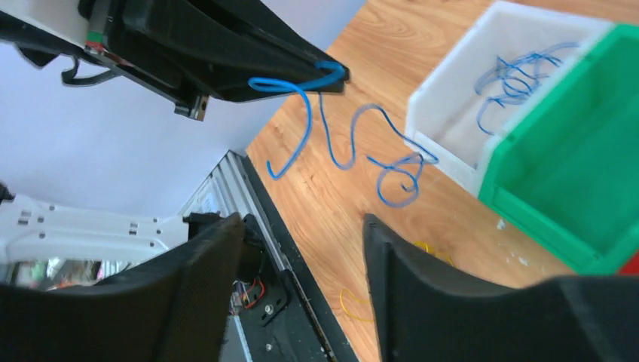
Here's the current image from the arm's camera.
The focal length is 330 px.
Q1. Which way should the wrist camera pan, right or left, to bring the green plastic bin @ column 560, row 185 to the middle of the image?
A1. Right.

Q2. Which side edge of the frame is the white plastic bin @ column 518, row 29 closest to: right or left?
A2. Right.

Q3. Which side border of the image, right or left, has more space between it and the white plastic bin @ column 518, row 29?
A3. Left.

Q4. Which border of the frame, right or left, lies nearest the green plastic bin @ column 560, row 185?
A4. Right.

